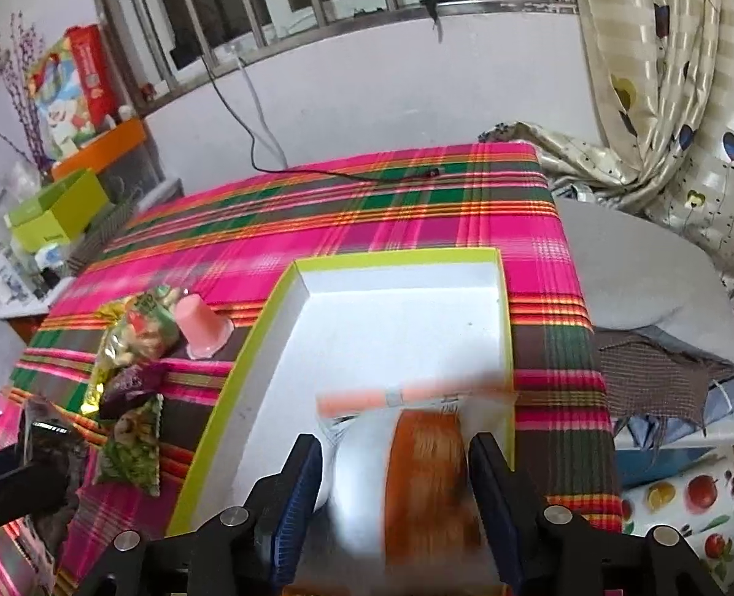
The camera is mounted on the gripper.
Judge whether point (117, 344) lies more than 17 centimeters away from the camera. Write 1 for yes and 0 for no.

1

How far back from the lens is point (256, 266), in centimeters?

About 36.7 centimeters from the camera.

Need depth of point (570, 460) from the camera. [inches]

Approximately 6.0 inches.

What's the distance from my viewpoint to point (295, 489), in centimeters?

Roughly 8.3 centimeters.

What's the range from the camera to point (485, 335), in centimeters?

Around 22.6 centimeters.

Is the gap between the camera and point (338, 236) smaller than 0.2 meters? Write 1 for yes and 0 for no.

0

